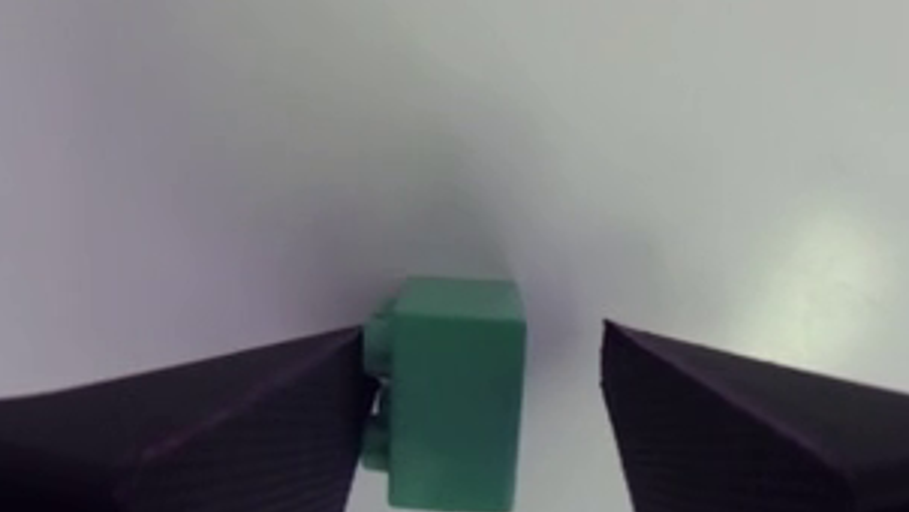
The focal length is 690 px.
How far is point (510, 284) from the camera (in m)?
0.123
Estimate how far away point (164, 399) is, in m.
0.066
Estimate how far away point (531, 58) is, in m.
0.124
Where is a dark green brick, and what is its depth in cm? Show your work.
Location: (452, 393)
Opposite edges: (377, 396), (522, 396)
Span in pixels = 522 - 377 = 145 px
Real span ≈ 2.5 cm
Depth = focal length · real span / span in pixels = 690 · 2.5 / 145 = 11.9 cm
